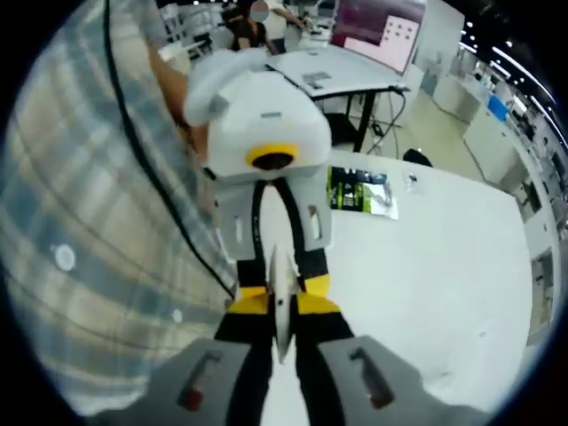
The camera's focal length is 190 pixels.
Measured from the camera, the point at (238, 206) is 0.134 m away.
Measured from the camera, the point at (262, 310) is 0.091 m away.
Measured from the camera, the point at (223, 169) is 0.102 m away.
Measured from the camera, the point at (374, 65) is 0.308 m away.
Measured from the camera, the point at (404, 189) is 0.368 m away.
